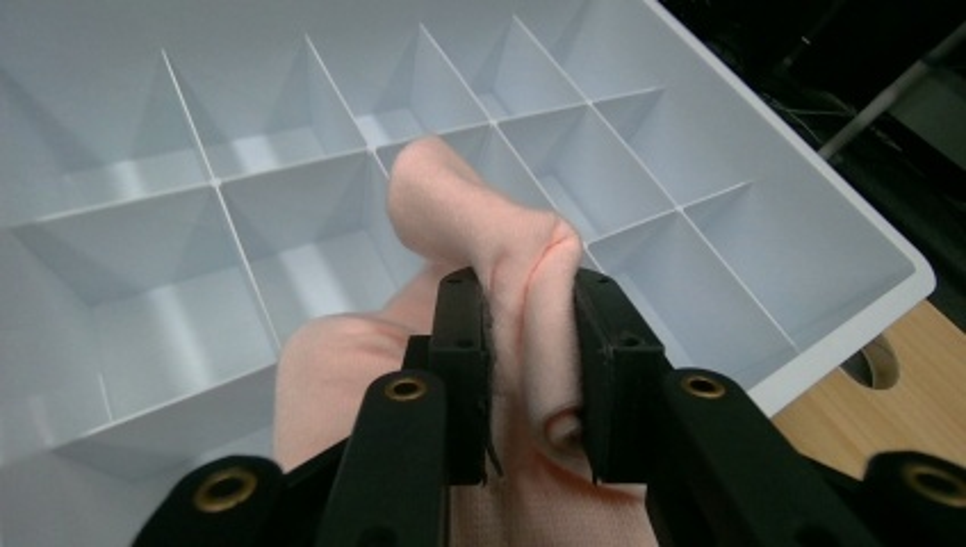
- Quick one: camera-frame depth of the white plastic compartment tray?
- 0.230 meters
